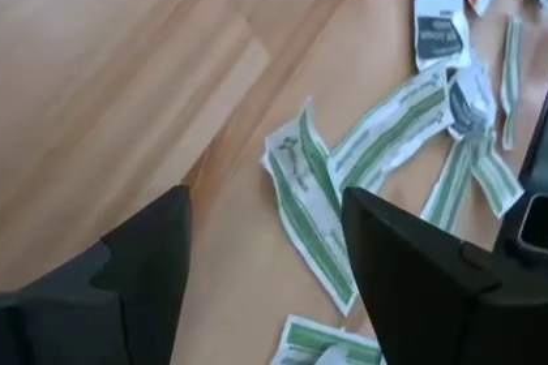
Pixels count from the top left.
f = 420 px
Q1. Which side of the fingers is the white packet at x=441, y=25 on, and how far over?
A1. It comes to 9.0 cm to the right.

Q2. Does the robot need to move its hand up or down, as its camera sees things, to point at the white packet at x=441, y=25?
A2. That's a move up.

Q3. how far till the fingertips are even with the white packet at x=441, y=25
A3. Around 11.3 cm to go.

